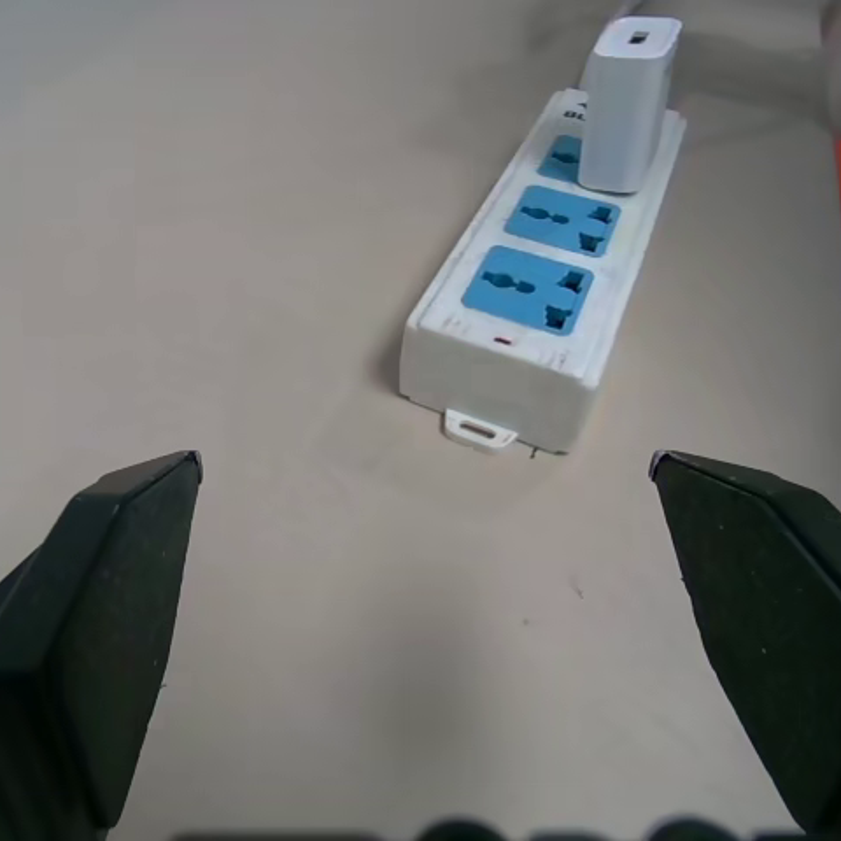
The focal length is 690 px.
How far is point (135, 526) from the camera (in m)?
0.076
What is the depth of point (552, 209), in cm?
23.1
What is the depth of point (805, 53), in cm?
38.2
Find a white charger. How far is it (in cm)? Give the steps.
Pixel: (626, 79)
Edges: (587, 95), (664, 110)
Size in the image = sqrt((664 - 587)^2 + (110 - 95)^2) = 78 px
Actual size ≈ 2.6 cm
Distance = focal length * actual size / size in the image = 690 * 2.6 / 78 = 23.0 cm
